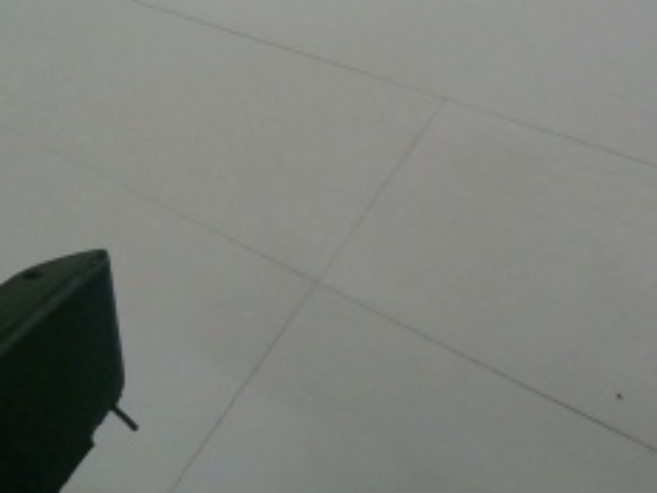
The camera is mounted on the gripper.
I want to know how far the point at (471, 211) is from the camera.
around 21.2cm
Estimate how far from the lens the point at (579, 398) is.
around 17.2cm
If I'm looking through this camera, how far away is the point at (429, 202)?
around 21.8cm
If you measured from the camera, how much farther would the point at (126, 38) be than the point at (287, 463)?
around 12.3cm
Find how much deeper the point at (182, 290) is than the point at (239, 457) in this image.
around 3.5cm
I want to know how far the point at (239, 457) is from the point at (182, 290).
around 6.4cm
